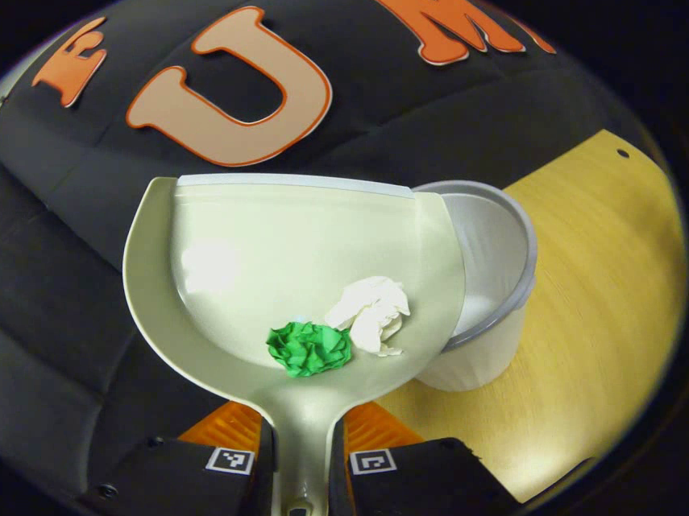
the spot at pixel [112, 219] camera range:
14.2 inches
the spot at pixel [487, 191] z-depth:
12.0 inches
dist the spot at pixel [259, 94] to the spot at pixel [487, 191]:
14.3 inches
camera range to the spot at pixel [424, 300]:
6.3 inches
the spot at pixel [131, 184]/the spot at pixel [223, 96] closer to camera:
The spot at pixel [223, 96]
